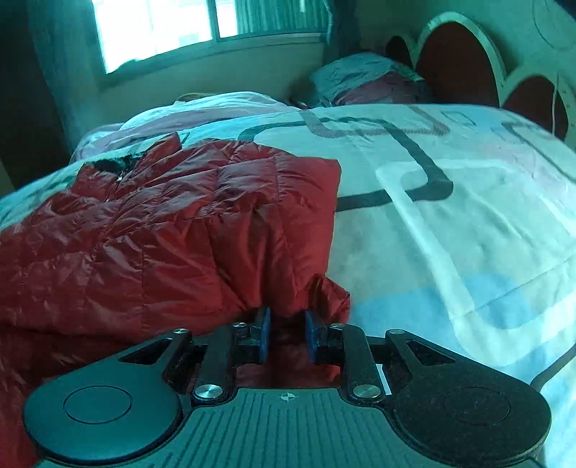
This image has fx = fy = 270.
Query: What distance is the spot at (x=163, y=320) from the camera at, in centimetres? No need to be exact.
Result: Close to 15 centimetres.
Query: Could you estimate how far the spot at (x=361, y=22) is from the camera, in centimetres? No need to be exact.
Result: The spot at (x=361, y=22) sits about 124 centimetres away.
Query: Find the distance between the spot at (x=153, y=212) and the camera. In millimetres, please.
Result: The camera is 200 millimetres from the spot at (x=153, y=212).
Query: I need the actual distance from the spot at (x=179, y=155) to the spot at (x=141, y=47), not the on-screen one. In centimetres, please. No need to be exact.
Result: Approximately 181 centimetres.
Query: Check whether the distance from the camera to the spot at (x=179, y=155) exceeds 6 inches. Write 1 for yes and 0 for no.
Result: 1
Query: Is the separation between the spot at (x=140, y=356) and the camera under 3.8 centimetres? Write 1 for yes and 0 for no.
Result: 0
